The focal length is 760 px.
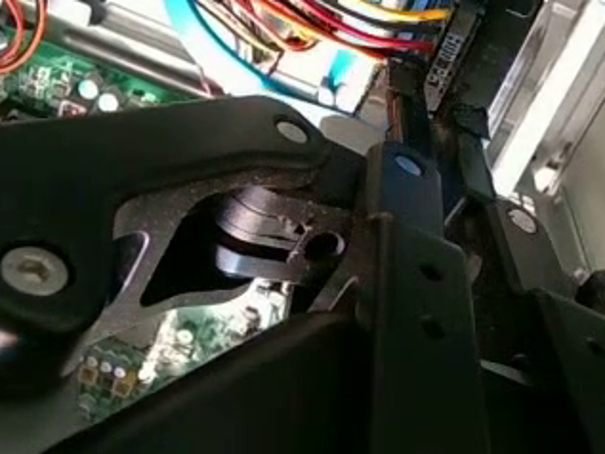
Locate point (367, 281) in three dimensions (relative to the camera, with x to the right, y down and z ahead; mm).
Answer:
(8, 6, 92)

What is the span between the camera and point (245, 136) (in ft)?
0.349

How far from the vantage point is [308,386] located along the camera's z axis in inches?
3.14

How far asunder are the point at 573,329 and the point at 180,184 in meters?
0.053

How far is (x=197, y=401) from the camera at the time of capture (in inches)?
2.90

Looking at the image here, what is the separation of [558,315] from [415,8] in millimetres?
86

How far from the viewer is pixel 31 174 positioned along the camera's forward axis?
0.084 meters

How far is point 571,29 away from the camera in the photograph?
0.493 feet

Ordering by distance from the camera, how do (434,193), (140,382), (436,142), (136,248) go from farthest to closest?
(140,382) → (436,142) → (434,193) → (136,248)

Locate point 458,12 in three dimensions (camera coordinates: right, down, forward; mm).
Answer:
(32, -44, 152)

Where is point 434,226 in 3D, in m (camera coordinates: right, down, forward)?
(0.019, 0.000, 0.108)

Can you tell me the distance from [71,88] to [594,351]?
280 millimetres

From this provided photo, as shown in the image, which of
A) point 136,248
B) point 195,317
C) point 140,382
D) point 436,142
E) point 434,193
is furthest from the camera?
point 140,382

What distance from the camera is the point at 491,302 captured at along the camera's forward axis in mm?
109

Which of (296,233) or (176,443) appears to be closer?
(176,443)

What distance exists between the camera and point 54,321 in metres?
0.070

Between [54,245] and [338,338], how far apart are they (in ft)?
0.106

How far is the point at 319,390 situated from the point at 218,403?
0.011 m

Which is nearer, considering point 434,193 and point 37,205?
point 37,205

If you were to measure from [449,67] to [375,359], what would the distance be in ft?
0.321

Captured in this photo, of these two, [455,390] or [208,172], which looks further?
[208,172]

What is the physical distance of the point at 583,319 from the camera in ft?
0.317

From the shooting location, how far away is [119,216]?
8.6 cm
